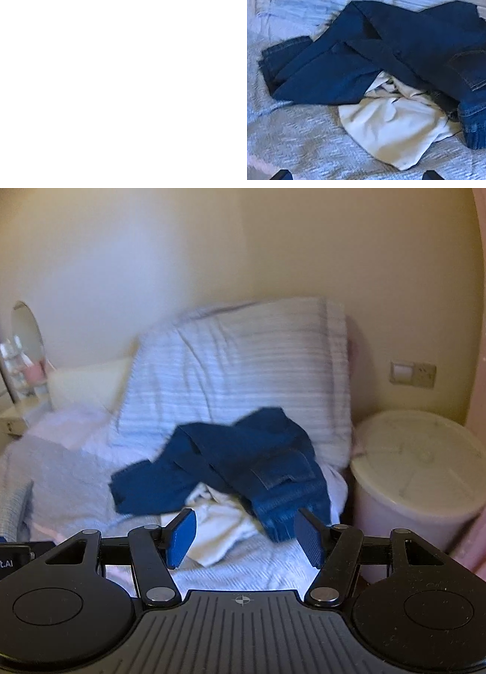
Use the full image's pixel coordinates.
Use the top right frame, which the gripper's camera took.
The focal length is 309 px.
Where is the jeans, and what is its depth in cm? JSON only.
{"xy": [396, 49], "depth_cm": 68.0}
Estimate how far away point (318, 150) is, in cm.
59.2
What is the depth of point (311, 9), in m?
0.758
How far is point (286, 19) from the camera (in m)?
0.765
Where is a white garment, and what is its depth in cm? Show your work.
Position in the image: (396, 133)
Edge pixels: (368, 153), (423, 92)
Size in pixels = sqrt((423 - 368)^2 + (153 - 92)^2) = 82 px
Real size ≈ 17.0 cm
Depth = focal length * real size / size in pixels = 309 * 17.0 / 82 = 64.1 cm
